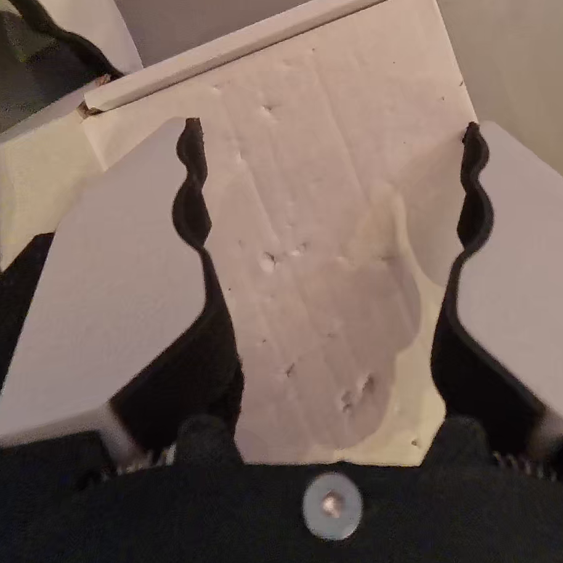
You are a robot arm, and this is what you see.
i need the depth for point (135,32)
7.0 inches
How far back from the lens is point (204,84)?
5.3 inches
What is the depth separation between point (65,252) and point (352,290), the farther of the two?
2.4 inches
